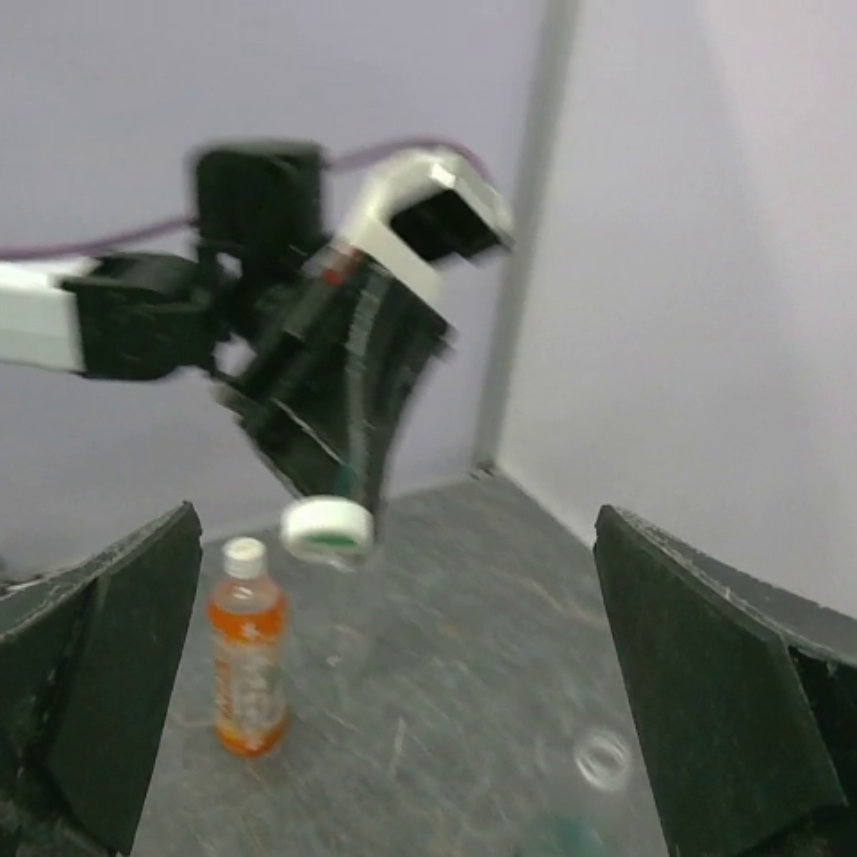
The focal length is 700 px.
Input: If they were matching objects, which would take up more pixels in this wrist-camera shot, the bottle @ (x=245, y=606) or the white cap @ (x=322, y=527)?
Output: The white cap
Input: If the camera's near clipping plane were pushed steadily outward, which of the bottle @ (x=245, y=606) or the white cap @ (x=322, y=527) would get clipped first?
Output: The white cap
